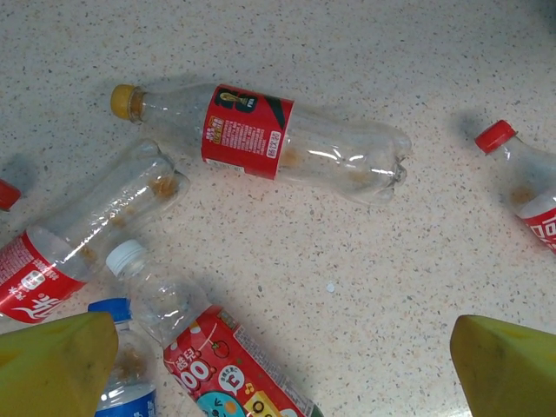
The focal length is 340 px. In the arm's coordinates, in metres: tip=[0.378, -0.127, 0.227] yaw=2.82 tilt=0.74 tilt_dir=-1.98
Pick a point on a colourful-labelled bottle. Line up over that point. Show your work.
Colourful-labelled bottle: pixel (221, 352)
Where the gripper would land: (266, 309)
Gap right in the image: about -0.032 m
Gap up in the image: about -0.027 m
Image right, in the arm's axes = (cos(yaw), sin(yaw)) = (cos(2.82), sin(2.82)) = (-0.949, 0.316)
Image up, in the arm's axes = (-sin(yaw), cos(yaw)) = (-0.316, -0.949)
Move = gap right * image right + gap up * image up = -0.032 * (-0.949, 0.316) + (-0.027) * (-0.316, -0.949) = (0.039, 0.016) m
Goal = tip + move = (0.378, -0.127) + (0.039, 0.016) = (0.417, -0.111) m
Distance to move = sqrt(0.039^2 + 0.016^2) = 0.042 m
Already lined up (within 0.02 m)? 0.042 >= 0.02, so no
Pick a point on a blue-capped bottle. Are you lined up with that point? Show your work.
Blue-capped bottle: pixel (122, 382)
Where the gripper would land: (266, 309)
Gap right in the image: about -0.103 m
Gap up in the image: about -0.049 m
Image right, in the arm's axes = (cos(yaw), sin(yaw)) = (cos(2.82), sin(2.82)) = (-0.949, 0.316)
Image up, in the arm's axes = (-sin(yaw), cos(yaw)) = (-0.316, -0.949)
Move = gap right * image right + gap up * image up = -0.103 * (-0.949, 0.316) + (-0.049) * (-0.316, -0.949) = (0.113, 0.014) m
Goal = tip + move = (0.378, -0.127) + (0.113, 0.014) = (0.491, -0.113) m
Distance to move = sqrt(0.113^2 + 0.014^2) = 0.114 m
Lined up (within 0.02 m)? 0.114 >= 0.02, so no
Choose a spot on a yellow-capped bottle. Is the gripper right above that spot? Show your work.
Yellow-capped bottle: pixel (261, 143)
Where the gripper would land: (266, 309)
Gap right in the image: about -0.007 m
Gap up in the image: about 0.126 m
Image right, in the arm's axes = (cos(yaw), sin(yaw)) = (cos(2.82), sin(2.82)) = (-0.949, 0.316)
Image up, in the arm's axes = (-sin(yaw), cos(yaw)) = (-0.316, -0.949)
Move = gap right * image right + gap up * image up = -0.007 * (-0.949, 0.316) + 0.126 * (-0.316, -0.949) = (-0.033, -0.122) m
Goal = tip + move = (0.378, -0.127) + (-0.033, -0.122) = (0.345, -0.249) m
Distance to move = sqrt((-0.033)^2 + (-0.122)^2) = 0.126 m
Lined up (within 0.02 m)? 0.126 >= 0.02, so no
